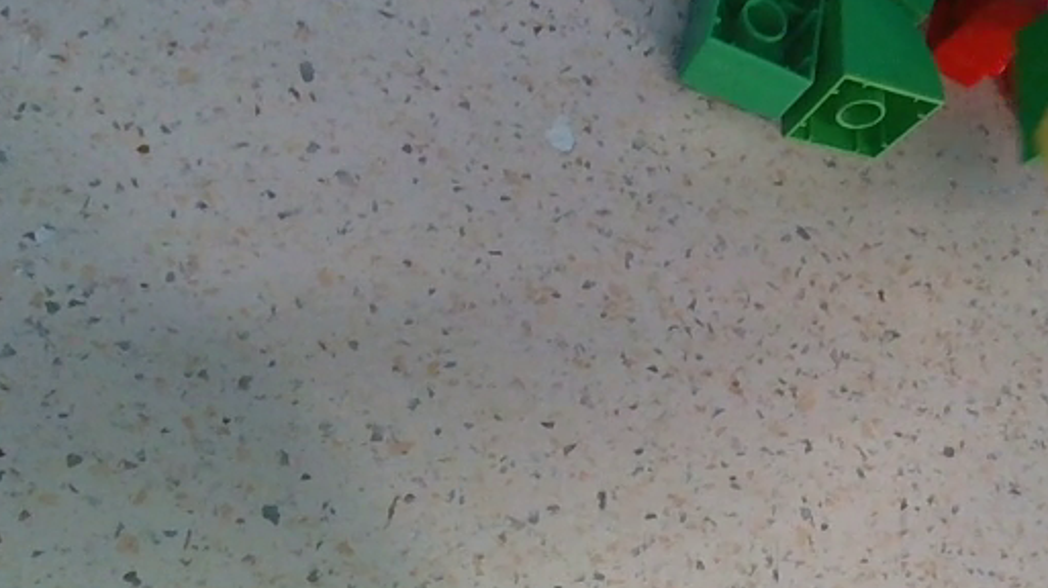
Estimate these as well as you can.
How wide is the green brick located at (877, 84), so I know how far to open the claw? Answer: about 3.4 cm
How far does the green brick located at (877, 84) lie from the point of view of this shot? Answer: about 20.4 cm
